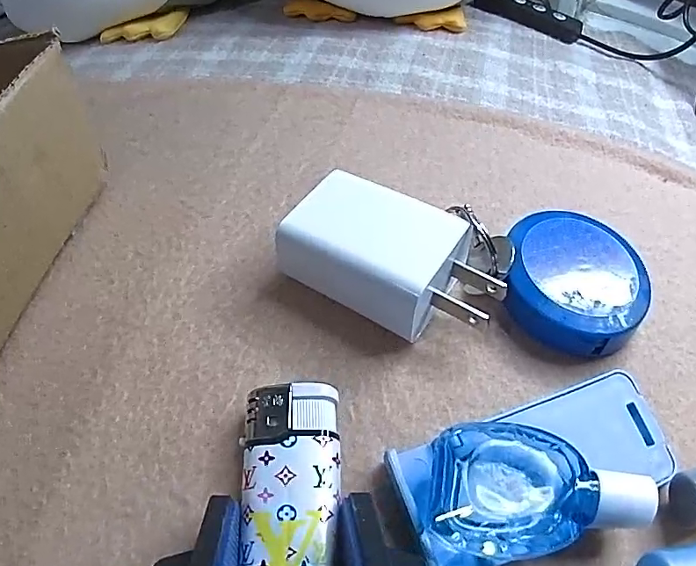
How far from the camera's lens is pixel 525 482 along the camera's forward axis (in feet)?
0.376

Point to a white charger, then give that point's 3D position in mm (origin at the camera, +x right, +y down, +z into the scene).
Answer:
(373, 262), at (7, -6, 144)

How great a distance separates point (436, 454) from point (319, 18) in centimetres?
26.7

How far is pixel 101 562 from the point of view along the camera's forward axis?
0.114m

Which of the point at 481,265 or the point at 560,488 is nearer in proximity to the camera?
the point at 560,488

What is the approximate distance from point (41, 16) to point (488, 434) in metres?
0.351

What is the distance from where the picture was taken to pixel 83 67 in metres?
0.285

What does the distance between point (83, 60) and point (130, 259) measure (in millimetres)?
196

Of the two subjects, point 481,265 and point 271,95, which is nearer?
point 481,265

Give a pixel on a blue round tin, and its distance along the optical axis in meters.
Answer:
(580, 283), 0.152 meters

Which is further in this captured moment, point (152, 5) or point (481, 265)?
point (152, 5)

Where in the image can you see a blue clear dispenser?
(506, 490)

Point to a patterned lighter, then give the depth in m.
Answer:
(286, 552), 0.103 m

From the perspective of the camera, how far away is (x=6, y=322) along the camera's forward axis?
5.89 inches

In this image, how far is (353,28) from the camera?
29.0cm

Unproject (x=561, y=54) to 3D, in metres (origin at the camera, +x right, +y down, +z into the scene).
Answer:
(0.124, -0.135, 0.278)

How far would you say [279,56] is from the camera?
27.0 cm

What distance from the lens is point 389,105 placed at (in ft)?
0.758

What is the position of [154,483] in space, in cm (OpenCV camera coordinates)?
(-5.0, 5.2, 12.8)

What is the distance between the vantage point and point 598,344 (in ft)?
0.477

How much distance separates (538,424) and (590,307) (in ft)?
0.129
